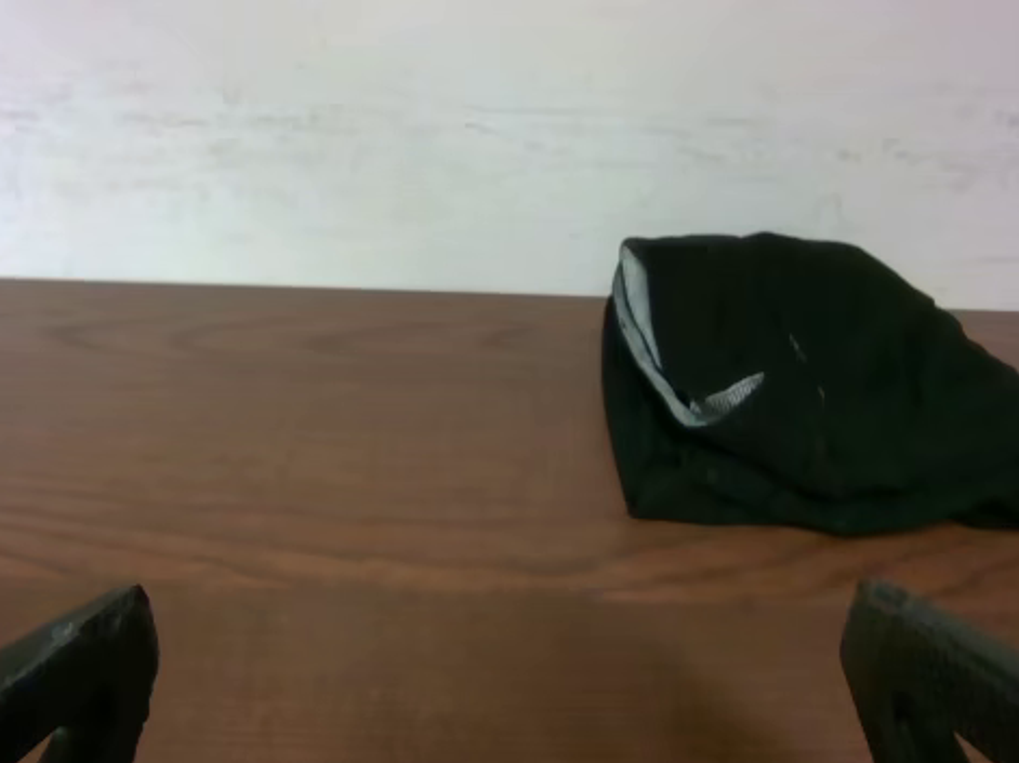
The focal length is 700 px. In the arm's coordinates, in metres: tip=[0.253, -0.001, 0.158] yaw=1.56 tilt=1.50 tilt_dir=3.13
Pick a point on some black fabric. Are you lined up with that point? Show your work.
Black fabric: at (892, 435)
Spot straight below the gripper: below the picture
Offset right in the picture: about 0.223 m
Offset up in the picture: about 0.267 m
Picture right, in the arm's axes = (cos(yaw), sin(yaw)) = (cos(1.56), sin(1.56)) = (0.011, 1.000)
Picture up, in the arm's axes = (-sin(yaw), cos(yaw)) = (-1.000, 0.011)
Move = offset right * picture right + offset up * picture up = 0.223 * (0.011, 1.000) + 0.267 * (-1.000, 0.011) = (-0.265, 0.226) m
Goal = tip + move = (0.253, -0.001) + (-0.265, 0.226) = (-0.012, 0.225) m
Distance to move = sqrt((-0.265)^2 + 0.226^2) = 0.348 m
Lined up (within 0.02 m)? 0.348 >= 0.02, so no
